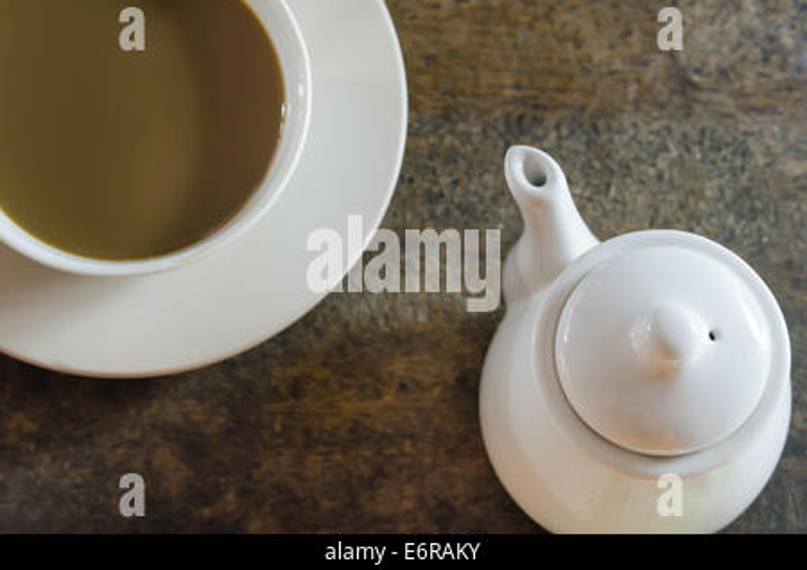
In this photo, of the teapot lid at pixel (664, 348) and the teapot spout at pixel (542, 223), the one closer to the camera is the teapot lid.
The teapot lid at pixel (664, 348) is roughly 73 millimetres across.
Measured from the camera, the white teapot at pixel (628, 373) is 446 millimetres away.
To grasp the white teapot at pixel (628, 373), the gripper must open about 111 millimetres.
